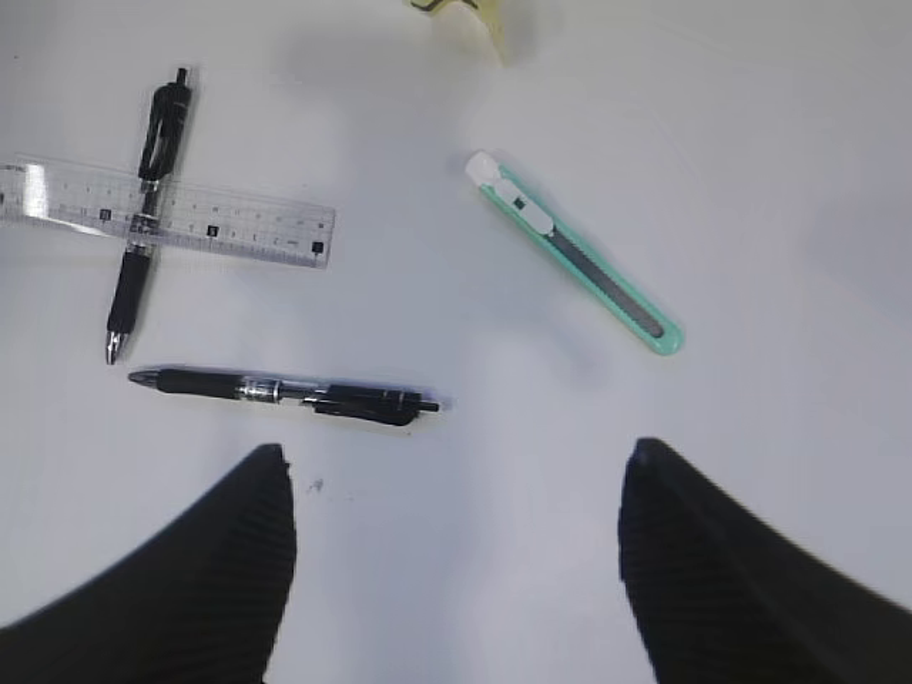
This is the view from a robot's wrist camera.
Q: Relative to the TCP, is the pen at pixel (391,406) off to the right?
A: no
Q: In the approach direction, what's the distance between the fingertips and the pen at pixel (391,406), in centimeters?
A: 17.4cm
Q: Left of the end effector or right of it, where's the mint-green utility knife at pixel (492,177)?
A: right
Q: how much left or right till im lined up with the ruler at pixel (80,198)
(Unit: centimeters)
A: left by 17.9cm
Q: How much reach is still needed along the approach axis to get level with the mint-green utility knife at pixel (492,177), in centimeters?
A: 21.8cm
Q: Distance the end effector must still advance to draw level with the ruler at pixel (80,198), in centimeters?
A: 24.6cm
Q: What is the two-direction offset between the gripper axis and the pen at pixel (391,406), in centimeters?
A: left by 2.5cm, down by 9.7cm
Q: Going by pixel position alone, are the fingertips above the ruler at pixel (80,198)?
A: no
